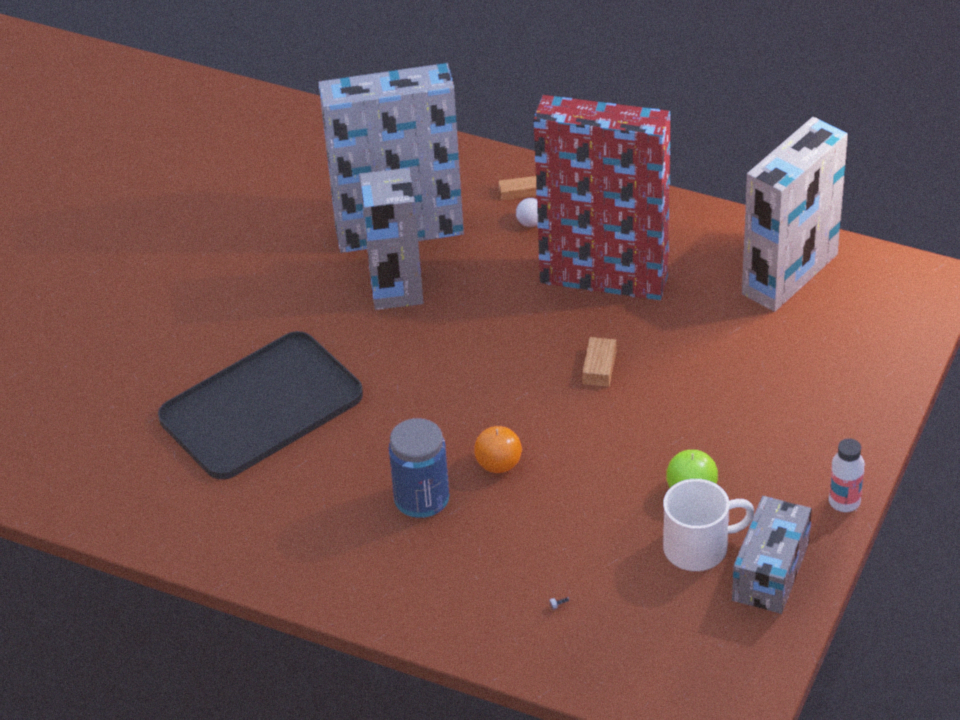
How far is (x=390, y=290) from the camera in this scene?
3559 mm

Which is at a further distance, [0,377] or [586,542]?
[0,377]

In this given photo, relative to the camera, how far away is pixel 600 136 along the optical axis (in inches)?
132.89

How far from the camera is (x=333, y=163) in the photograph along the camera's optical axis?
3.547 meters

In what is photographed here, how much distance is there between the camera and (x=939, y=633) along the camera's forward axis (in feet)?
13.706

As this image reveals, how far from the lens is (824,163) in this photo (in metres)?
3.442

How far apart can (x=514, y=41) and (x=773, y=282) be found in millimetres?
1979

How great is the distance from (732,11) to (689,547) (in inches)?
96.81

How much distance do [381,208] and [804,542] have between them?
29.97 inches

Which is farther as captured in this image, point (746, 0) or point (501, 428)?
point (746, 0)

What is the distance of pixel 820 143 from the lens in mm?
3442

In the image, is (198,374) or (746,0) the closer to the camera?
(198,374)

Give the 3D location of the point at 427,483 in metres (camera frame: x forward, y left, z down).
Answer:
(3.244, 0.069, 0.163)

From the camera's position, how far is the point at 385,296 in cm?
356.6

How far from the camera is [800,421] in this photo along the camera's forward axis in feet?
11.123

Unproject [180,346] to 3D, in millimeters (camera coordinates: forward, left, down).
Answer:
(3548, 433, -20)

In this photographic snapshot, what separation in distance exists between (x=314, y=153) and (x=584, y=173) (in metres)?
0.575
